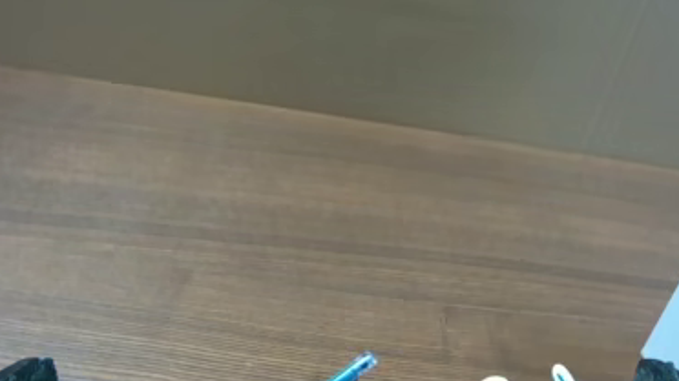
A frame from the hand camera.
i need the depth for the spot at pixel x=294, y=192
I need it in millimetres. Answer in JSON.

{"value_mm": 483}

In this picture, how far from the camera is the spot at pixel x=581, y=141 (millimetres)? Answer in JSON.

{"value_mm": 633}

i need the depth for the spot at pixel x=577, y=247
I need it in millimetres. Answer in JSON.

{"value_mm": 476}

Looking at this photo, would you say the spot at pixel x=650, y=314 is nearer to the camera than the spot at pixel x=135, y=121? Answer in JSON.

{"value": true}

